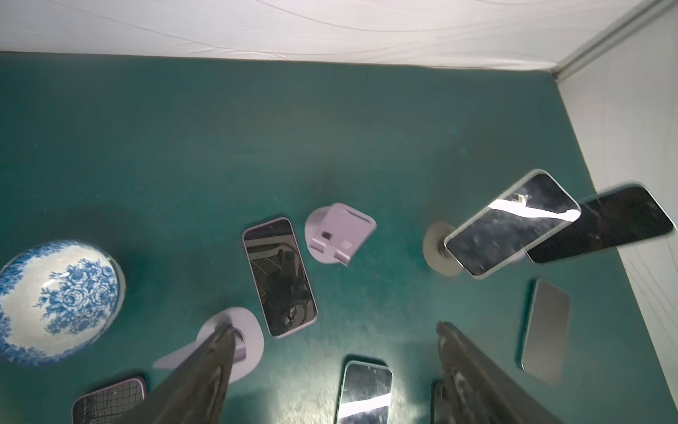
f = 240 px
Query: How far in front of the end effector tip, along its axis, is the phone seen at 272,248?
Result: Approximately 0.226 m
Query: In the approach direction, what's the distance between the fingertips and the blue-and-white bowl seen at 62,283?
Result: Approximately 0.153 m
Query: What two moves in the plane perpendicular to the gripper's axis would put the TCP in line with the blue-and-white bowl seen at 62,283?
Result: Left by 0.329 m, then down by 0.121 m
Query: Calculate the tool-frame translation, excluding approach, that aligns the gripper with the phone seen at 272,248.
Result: Left by 0.094 m, then down by 0.125 m
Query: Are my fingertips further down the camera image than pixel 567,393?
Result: No
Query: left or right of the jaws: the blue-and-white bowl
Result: Left
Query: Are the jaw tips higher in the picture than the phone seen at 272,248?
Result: No
